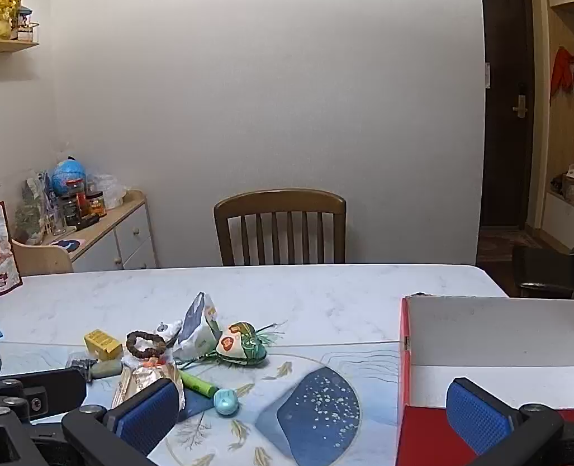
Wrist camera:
Q: Is the open red box @ (x=524, y=356) further away from the camera than pixel (x=65, y=118)?
A: no
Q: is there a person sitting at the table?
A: no, nobody's there.
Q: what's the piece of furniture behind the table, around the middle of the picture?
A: it's a wooden chair with a slatted back.
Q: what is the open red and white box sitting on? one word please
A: table
Q: Please tell me the depth of pixel (x=345, y=71) as seen from the camera. Round it.
A: around 1.4 m
